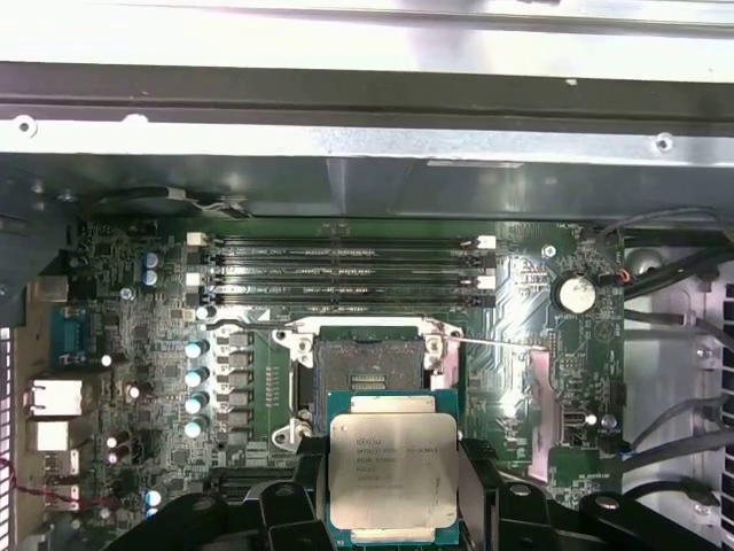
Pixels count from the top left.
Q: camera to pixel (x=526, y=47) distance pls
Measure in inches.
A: 10.8 inches
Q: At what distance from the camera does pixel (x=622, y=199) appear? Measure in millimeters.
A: 188 millimeters
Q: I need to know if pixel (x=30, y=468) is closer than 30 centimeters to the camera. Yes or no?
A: Yes
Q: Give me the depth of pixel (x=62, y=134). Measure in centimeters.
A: 9.5 centimeters
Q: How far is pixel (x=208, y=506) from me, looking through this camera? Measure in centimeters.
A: 10.4 centimeters
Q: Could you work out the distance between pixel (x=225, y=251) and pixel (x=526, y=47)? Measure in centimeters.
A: 21.7 centimeters
